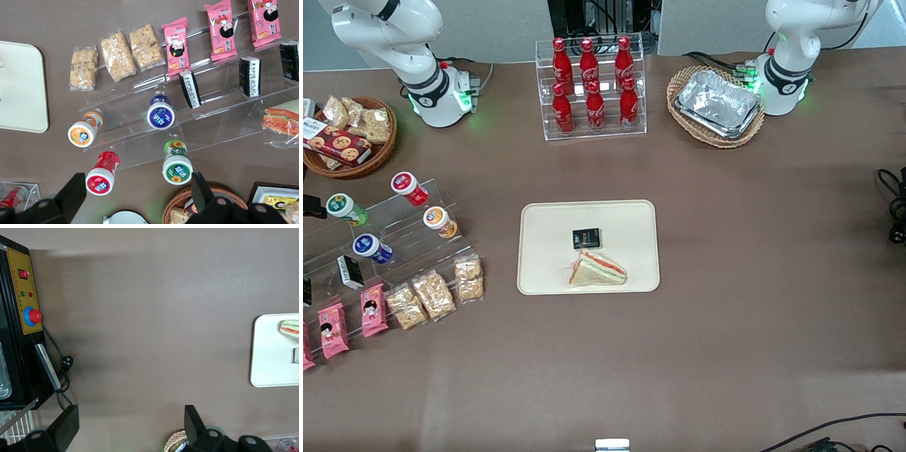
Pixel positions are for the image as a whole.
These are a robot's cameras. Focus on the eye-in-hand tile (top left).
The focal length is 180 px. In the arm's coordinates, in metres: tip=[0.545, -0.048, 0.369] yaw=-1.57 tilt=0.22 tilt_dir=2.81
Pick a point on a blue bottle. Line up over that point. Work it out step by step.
Blue bottle: pixel (160, 113)
Going straight down, the gripper lands at: (154, 102)
Error right in the picture ≈ 0.012 m
Error up in the picture ≈ -0.016 m
Picture right, in the arm's axes = (cos(yaw), sin(yaw)) = (cos(-1.57), sin(-1.57)) = (0.001, -1.000)
Picture up, in the arm's axes = (-sin(yaw), cos(yaw)) = (1.000, 0.001)
Move = error right × picture right + error up × picture up = 0.012 × (0.001, -1.000) + (-0.016) × (1.000, 0.001) = (-0.016, -0.012) m
Target = tip + move = (0.545, -0.048) + (-0.016, -0.012) = (0.529, -0.060) m
Distance to move = √((-0.016)² + (-0.012)²) = 0.02000 m
Lined up to begin with (within 0.02 m)? 0.02000 ≥ 0.02, so no
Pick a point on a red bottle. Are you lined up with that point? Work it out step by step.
Red bottle: pixel (102, 175)
Going straight down, the gripper lands at: (154, 102)
Error right in the picture ≈ -0.096 m
Error up in the picture ≈ -0.121 m
Picture right, in the arm's axes = (cos(yaw), sin(yaw)) = (cos(-1.57), sin(-1.57)) = (0.001, -1.000)
Picture up, in the arm's axes = (-sin(yaw), cos(yaw)) = (1.000, 0.001)
Move = error right × picture right + error up × picture up = -0.096 × (0.001, -1.000) + (-0.121) × (1.000, 0.001) = (-0.121, 0.096) m
Target = tip + move = (0.545, -0.048) + (-0.121, 0.096) = (0.424, 0.048) m
Distance to move = √((-0.121)² + 0.096²) = 0.154 m
Lined up (within 0.02 m)? 0.154 ≥ 0.02, so no
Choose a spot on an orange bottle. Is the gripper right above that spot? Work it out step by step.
Orange bottle: pixel (84, 130)
Going straight down, the gripper lands at: (154, 102)
Error right in the picture ≈ -0.147 m
Error up in the picture ≈ -0.055 m
Picture right, in the arm's axes = (cos(yaw), sin(yaw)) = (cos(-1.57), sin(-1.57)) = (0.001, -1.000)
Picture up, in the arm's axes = (-sin(yaw), cos(yaw)) = (1.000, 0.001)
Move = error right × picture right + error up × picture up = -0.147 × (0.001, -1.000) + (-0.055) × (1.000, 0.001) = (-0.055, 0.147) m
Target = tip + move = (0.545, -0.048) + (-0.055, 0.147) = (0.490, 0.099) m
Distance to move = √((-0.055)² + 0.147²) = 0.157 m
Lined up (within 0.02 m)? 0.157 ≥ 0.02, so no
